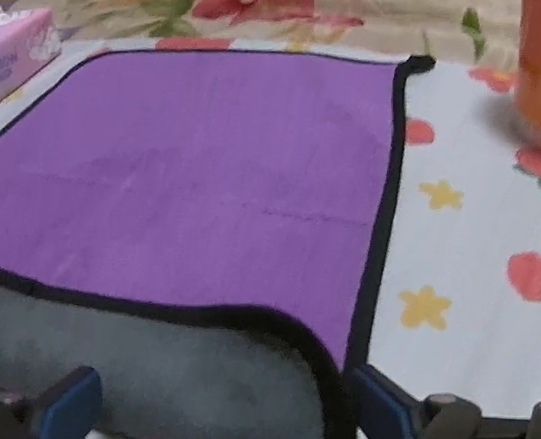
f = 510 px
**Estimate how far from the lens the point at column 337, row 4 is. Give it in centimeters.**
55.0 centimeters

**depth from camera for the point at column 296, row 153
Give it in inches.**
11.6 inches

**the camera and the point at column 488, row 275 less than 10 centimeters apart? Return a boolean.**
false

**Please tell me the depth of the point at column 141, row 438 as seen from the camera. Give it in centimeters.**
16.9 centimeters

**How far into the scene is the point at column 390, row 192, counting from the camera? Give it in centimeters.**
26.5 centimeters

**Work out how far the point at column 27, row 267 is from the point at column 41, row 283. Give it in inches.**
1.0 inches

